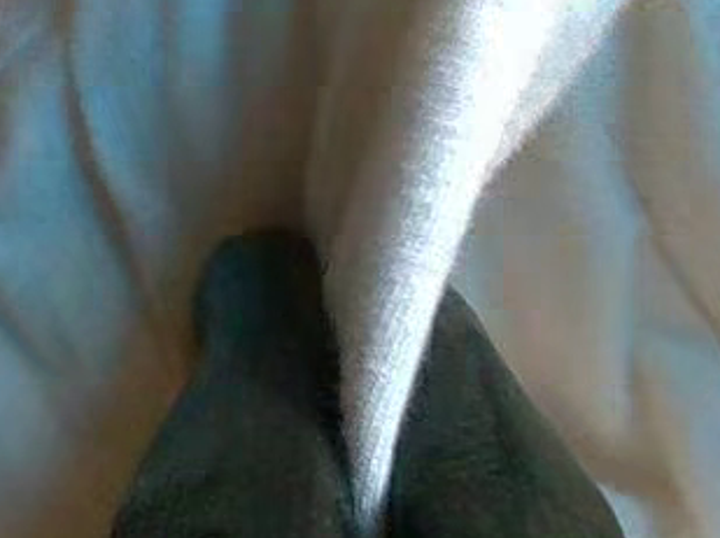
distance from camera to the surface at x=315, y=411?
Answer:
It's roughly 6.5 cm from the lens.
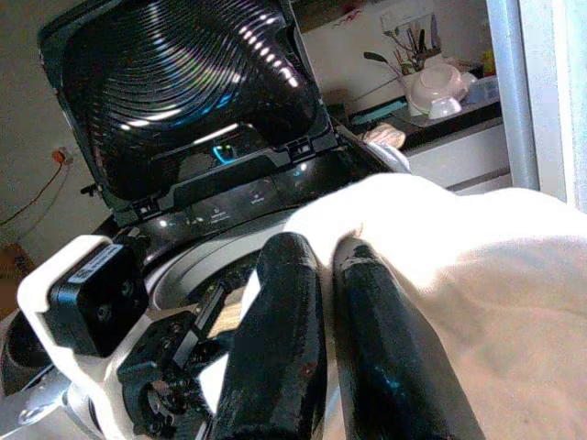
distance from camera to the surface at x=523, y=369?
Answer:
It's roughly 10.0 cm from the lens.
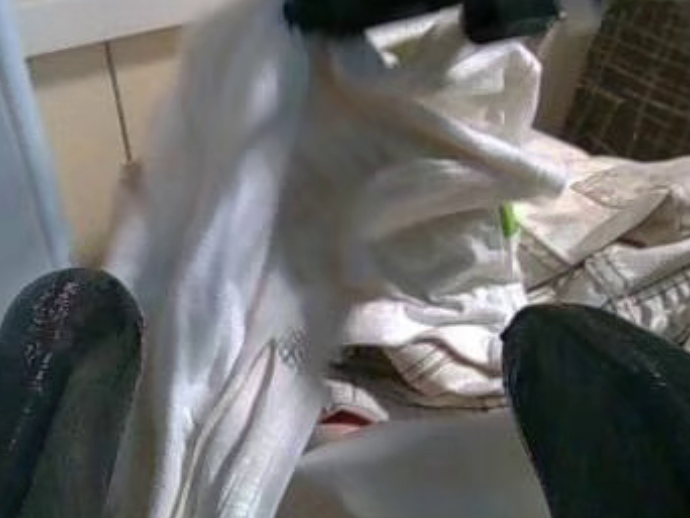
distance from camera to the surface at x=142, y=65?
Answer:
It's roughly 61.7 cm from the lens.
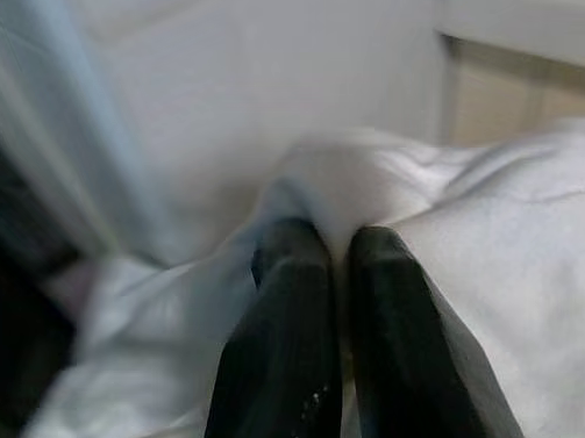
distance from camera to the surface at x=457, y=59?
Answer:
It's roughly 33.4 cm from the lens.
